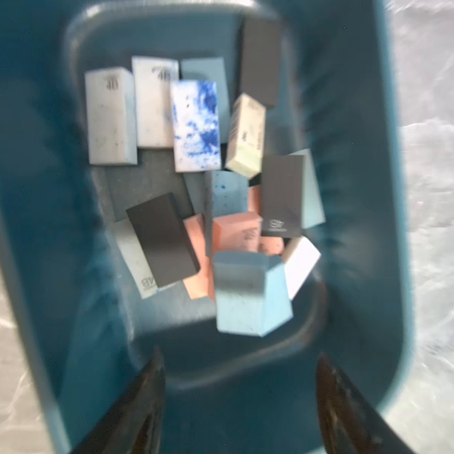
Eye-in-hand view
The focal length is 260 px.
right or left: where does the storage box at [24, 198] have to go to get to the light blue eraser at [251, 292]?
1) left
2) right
2
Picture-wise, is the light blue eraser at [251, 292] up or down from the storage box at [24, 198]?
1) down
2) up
1
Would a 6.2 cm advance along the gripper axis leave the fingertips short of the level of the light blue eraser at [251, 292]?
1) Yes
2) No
2
